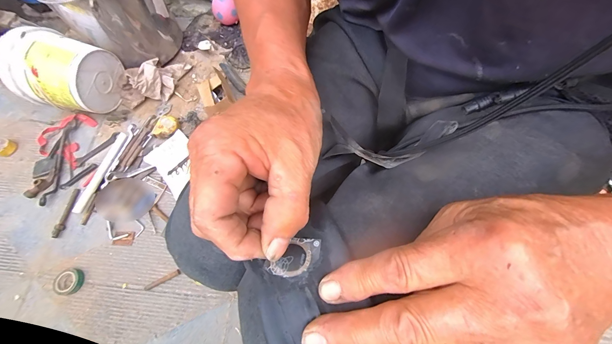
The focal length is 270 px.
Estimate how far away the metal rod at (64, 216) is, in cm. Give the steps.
Endpoints: (79, 189), (53, 238)
Physical span ≈ 14.3 cm
Span in pixels = √((79 - 53)² + (238 - 189)²) = 55 px
Depth = focal length · physical span / span in pixels = 270 · 14.3 / 55 = 70.2 cm
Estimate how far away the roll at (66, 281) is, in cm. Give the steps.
Endpoints: (52, 281), (84, 281)
Physical span ≈ 7.2 cm
Span in pixels = 84 - 52 = 32 px
Depth = focal length · physical span / span in pixels = 270 · 7.2 / 32 = 60.8 cm
